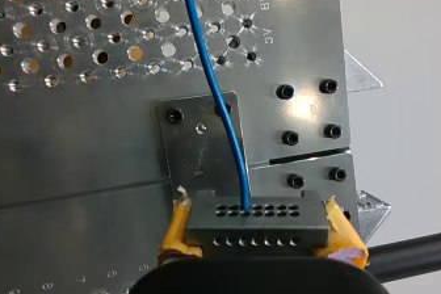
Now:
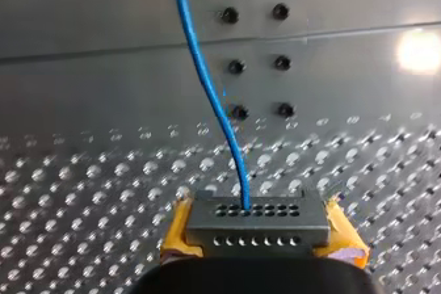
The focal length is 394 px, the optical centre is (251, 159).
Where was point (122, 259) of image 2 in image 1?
out of view
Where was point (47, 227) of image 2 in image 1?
out of view
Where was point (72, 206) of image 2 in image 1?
out of view
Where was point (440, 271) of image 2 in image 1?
out of view
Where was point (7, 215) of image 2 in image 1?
out of view
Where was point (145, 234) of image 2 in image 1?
out of view
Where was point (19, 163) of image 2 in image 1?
out of view
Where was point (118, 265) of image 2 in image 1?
out of view
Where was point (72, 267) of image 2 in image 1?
out of view
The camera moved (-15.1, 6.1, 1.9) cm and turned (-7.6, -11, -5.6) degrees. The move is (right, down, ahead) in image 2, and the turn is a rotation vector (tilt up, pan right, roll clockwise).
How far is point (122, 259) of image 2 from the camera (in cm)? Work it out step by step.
In image 1: out of view, so can't triangulate
Depth by eye ≈ 29.7 cm
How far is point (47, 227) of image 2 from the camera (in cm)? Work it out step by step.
In image 1: out of view, so can't triangulate
Depth by eye ≈ 29.2 cm
